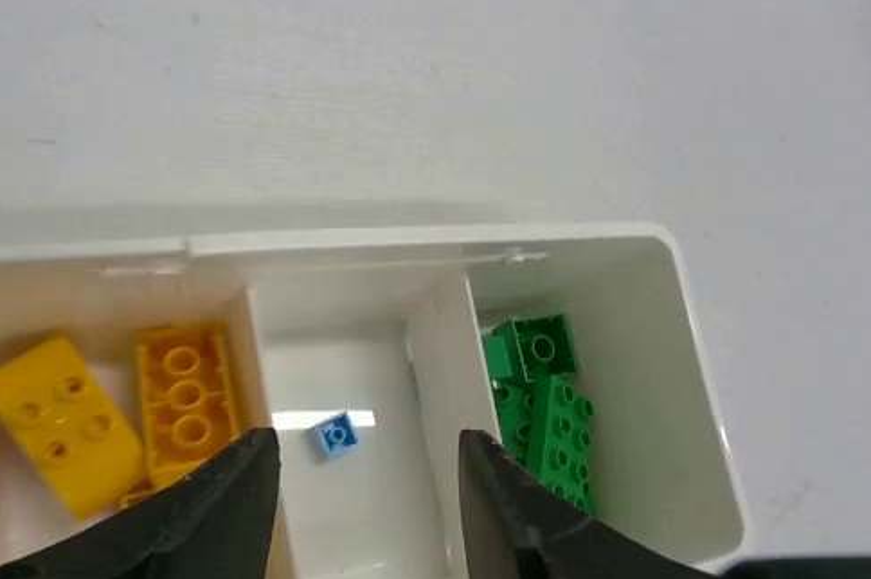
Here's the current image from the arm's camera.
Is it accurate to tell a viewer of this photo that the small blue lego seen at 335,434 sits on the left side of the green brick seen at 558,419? yes
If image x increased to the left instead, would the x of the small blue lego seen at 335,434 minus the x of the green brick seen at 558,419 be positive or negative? positive
